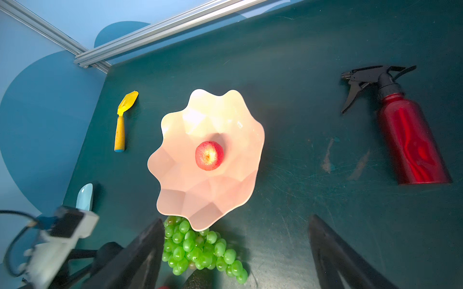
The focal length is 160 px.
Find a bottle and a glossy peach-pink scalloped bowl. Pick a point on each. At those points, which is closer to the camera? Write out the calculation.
Bottle: at (418, 165), depth ≈ 20.2 cm
Glossy peach-pink scalloped bowl: at (200, 195), depth ≈ 33.3 cm
Depths: 20.2 < 33.3
Answer: bottle
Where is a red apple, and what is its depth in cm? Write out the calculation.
Pixel: (209, 151)
Opposite edges: (209, 141), (209, 170)
Size in the image = 170 − 141 = 29 px
Actual size ≈ 5.6 cm
Depth = focal length × actual size / size in the image = 160 × 5.6 / 29 = 30.9 cm
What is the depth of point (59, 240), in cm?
21.5
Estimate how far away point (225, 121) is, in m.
0.349
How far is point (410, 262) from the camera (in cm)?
20.9
